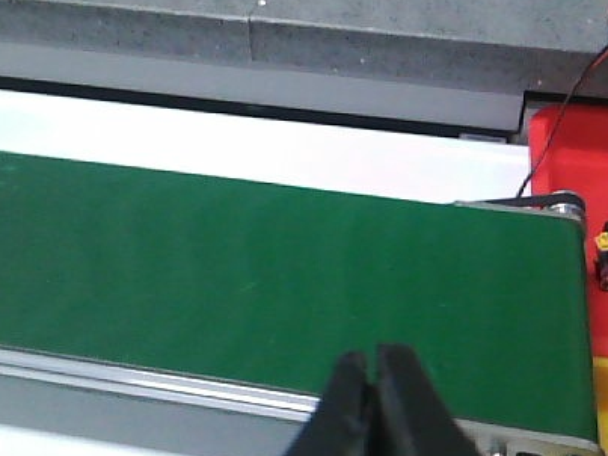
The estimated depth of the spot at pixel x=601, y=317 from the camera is 46 centimetres.
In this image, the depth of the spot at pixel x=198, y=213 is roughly 44 centimetres.
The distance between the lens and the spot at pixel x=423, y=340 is 37 centimetres.
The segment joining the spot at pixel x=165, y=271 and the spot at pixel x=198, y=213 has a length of 5 centimetres.
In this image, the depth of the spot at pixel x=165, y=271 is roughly 41 centimetres.
